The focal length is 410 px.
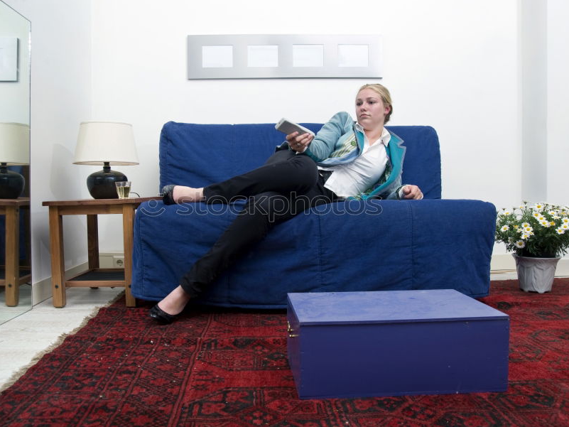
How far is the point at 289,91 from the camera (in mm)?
2599

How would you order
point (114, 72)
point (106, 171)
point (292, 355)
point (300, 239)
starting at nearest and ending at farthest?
1. point (292, 355)
2. point (300, 239)
3. point (106, 171)
4. point (114, 72)

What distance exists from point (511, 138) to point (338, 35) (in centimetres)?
131

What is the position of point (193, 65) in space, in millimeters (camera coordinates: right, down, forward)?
(-577, -933, 2525)

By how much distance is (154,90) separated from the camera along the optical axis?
2.54m

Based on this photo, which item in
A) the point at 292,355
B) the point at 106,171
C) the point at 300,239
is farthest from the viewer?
the point at 106,171

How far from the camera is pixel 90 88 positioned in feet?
8.20

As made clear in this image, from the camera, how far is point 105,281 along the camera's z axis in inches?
74.4

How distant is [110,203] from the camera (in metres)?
1.83

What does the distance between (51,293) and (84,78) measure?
129 centimetres

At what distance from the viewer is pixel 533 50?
8.77 ft

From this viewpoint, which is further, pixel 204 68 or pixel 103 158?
pixel 204 68

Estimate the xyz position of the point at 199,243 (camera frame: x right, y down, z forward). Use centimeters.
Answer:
(-36, 13, 169)

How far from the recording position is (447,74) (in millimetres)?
2679

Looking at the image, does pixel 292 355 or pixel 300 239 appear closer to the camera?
pixel 292 355

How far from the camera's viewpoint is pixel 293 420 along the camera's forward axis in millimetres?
901

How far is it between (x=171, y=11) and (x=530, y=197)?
103 inches

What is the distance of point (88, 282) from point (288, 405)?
1298 millimetres

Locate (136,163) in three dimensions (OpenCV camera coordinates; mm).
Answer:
(-806, -273, 2156)

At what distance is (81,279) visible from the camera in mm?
1977

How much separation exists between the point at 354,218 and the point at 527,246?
3.82 ft

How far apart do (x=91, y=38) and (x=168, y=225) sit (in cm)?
158

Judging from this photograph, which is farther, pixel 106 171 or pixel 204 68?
pixel 204 68
